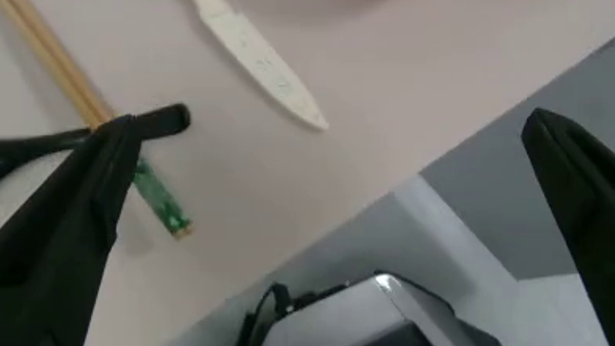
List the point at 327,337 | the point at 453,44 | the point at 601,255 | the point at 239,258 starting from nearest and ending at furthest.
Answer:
the point at 601,255 < the point at 239,258 < the point at 453,44 < the point at 327,337

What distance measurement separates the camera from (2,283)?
82 mm

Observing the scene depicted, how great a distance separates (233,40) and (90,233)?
0.264 meters

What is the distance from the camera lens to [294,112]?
1.117 feet

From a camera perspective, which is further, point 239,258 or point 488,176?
point 488,176

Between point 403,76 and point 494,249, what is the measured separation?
822 millimetres

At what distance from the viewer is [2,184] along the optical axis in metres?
0.283

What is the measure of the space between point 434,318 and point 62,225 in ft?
2.939

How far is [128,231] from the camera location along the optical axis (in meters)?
0.293

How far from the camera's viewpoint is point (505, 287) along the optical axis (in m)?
1.219

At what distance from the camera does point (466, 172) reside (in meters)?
1.006

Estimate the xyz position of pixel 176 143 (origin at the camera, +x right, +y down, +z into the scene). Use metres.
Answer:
(-0.081, -0.018, 0.317)

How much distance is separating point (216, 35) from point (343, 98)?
0.097 metres

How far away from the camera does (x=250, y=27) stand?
35.0 centimetres

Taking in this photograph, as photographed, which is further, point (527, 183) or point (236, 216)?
point (527, 183)

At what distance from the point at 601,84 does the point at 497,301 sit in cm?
65.1

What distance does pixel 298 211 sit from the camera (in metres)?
0.324

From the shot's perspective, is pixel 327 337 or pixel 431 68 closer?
pixel 431 68

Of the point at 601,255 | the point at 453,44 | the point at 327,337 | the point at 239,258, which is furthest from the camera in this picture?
the point at 327,337

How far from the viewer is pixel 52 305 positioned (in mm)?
81

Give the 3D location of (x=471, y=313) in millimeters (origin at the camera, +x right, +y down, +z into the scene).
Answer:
(368, 317, 1176)

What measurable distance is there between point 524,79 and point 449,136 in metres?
0.095

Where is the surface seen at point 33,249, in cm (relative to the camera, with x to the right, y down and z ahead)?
(-4.7, 1.3, 8.8)
